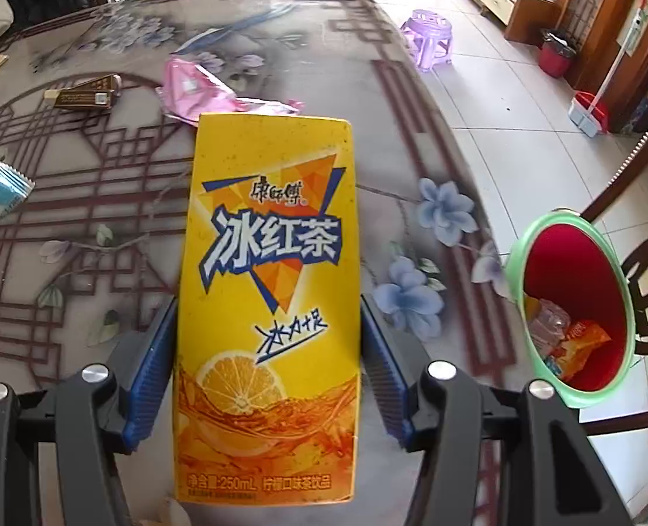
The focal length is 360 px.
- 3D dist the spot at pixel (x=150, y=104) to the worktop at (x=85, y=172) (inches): 4.1
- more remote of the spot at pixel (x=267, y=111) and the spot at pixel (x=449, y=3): spot at pixel (x=449, y=3)
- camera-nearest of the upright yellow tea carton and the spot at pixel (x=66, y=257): upright yellow tea carton
